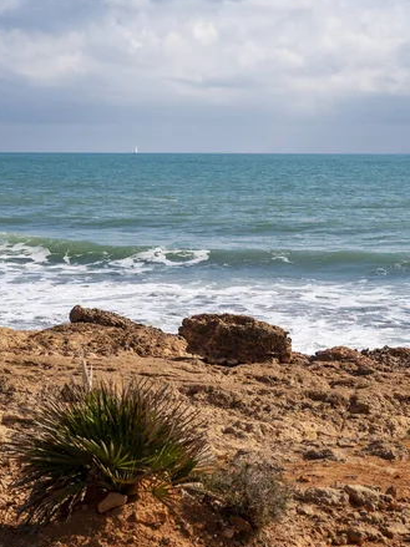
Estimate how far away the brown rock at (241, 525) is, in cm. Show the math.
Opposite edges: (230, 526), (251, 526)
Actual size ≈ 12.0 cm
Size in the image = 251 - 230 = 21 px
Focal length ≈ 790 px
Depth = focal length · actual size / size in the image = 790 · 12.0 / 21 = 451.4 cm
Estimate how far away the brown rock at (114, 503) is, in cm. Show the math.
Opposite edges: (97, 508), (127, 497)
Actual size ≈ 18.4 cm
Size in the image = √((127 - 97)² + (508 - 497)²) = 32 px
Depth = focal length · actual size / size in the image = 790 · 18.4 / 32 = 454.2 cm
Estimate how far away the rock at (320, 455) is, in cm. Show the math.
Opposite edges: (302, 456), (343, 457)
Actual size ≈ 33.1 cm
Size in the image = √((343 - 302)² + (457 - 456)²) = 41 px
Depth = focal length · actual size / size in the image = 790 · 33.1 / 41 = 637.8 cm
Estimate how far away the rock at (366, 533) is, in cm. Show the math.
Opposite edges: (347, 540), (381, 535)
Actual size ≈ 21.0 cm
Size in the image = √((381 - 347)² + (540 - 535)²) = 34 px
Depth = focal length · actual size / size in the image = 790 · 21.0 / 34 = 487.9 cm
